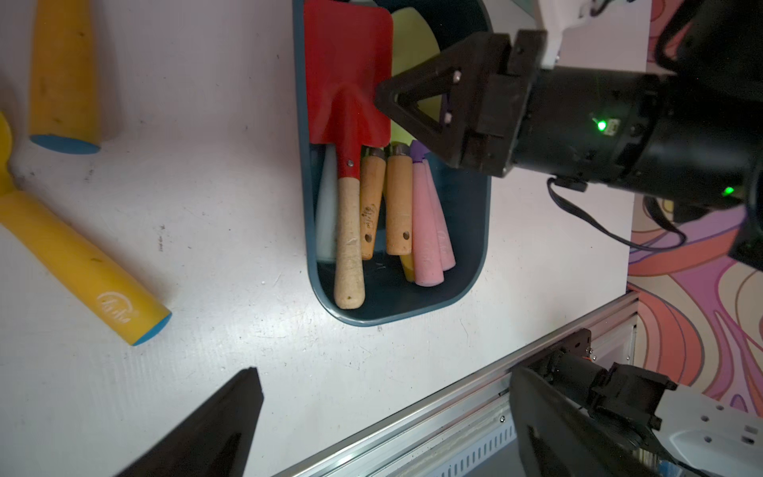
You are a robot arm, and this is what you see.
Looking from the gripper camera, is the dark teal storage box at pixel (396, 299) or the wooden handle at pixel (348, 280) the one farther from the fingertips? Return JSON.

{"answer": "dark teal storage box"}

Determine whether the gripper fingers lie to the left or right of the red shovel in image coordinates. Return JSON.

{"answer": "right"}

To reach the red shovel, which vertical direction in the picture must the wooden handle travel? Return JSON.

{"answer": "up"}

Say the robot moves its gripper 6.8 centimetres forward in the direction it's pointing. Would the fingertips end up past where they'd be level with the red shovel? Return JSON.

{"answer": false}

